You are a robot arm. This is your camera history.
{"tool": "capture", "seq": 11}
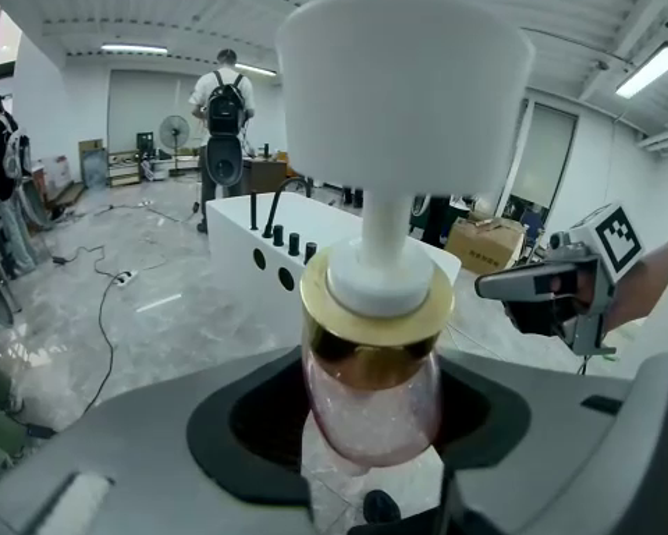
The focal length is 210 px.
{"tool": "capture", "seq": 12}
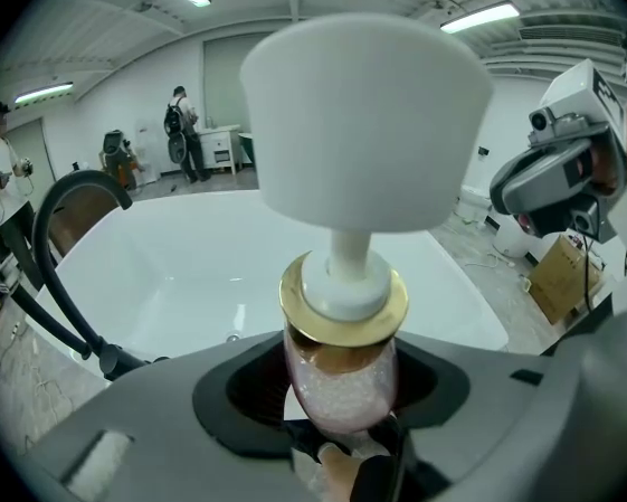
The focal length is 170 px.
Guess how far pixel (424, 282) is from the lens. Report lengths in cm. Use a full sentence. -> Pixel (424, 282) appears at a camera distance of 39cm.
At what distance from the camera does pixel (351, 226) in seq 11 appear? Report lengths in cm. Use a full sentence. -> Seen from the camera, pixel (351, 226) in seq 11 lies at a depth of 130cm.
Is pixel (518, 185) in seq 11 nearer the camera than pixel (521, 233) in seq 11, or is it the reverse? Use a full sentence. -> For pixel (518, 185) in seq 11 versus pixel (521, 233) in seq 11, closer to the camera is pixel (521, 233) in seq 11.
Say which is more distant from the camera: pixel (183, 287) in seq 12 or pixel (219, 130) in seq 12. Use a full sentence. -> Between pixel (183, 287) in seq 12 and pixel (219, 130) in seq 12, the object deeper in the scene is pixel (219, 130) in seq 12.
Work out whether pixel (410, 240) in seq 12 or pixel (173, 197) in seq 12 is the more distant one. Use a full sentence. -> Of pixel (410, 240) in seq 12 and pixel (173, 197) in seq 12, the more distant from the viewpoint is pixel (173, 197) in seq 12.
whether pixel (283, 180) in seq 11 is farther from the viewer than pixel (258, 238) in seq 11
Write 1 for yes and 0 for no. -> 1
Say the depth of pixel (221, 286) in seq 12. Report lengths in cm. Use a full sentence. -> In camera coordinates, pixel (221, 286) in seq 12 has a depth of 85cm.
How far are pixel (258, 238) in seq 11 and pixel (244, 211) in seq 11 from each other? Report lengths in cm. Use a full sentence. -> The distance separating pixel (258, 238) in seq 11 and pixel (244, 211) in seq 11 is roughly 40cm.
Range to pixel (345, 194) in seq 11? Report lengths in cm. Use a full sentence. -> The range from the camera to pixel (345, 194) in seq 11 is 394cm.
